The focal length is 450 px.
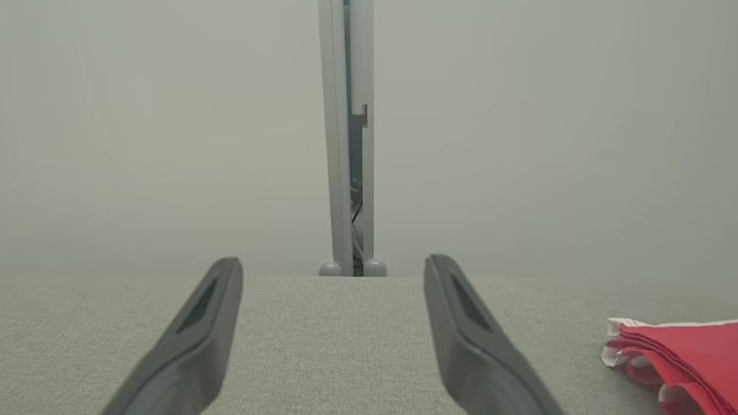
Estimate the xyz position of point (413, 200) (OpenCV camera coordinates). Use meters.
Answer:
(0.071, -0.012, 0.742)

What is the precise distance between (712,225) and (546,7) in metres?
0.429

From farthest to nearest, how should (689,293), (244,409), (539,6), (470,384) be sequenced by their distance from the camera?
(539,6), (689,293), (244,409), (470,384)

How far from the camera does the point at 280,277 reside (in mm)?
472

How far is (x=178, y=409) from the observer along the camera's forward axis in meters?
0.073

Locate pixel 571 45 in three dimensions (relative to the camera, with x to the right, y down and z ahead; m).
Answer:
(0.280, -0.226, 0.646)

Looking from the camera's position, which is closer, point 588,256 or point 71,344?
point 71,344

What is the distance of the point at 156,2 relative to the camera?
1.994 ft

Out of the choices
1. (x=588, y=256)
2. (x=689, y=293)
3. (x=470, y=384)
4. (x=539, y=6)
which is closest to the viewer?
(x=470, y=384)

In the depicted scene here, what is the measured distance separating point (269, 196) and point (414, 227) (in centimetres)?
24.5

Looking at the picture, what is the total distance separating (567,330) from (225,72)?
54.7cm

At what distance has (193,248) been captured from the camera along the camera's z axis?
0.745 metres

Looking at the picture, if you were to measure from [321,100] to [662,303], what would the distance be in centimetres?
48.1

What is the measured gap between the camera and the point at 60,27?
1.996 ft

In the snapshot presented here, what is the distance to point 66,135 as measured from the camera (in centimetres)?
66.6

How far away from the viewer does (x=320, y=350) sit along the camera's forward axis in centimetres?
34.3

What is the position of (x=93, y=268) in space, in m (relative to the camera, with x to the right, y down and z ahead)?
(-0.484, 0.109, 0.752)

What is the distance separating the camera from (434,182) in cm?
73.0

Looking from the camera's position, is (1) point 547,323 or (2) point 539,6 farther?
(2) point 539,6

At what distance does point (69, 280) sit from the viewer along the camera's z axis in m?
0.465

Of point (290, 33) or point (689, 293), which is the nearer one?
point (689, 293)

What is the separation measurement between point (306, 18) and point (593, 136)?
1.484ft

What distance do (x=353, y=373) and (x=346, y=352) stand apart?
25 mm
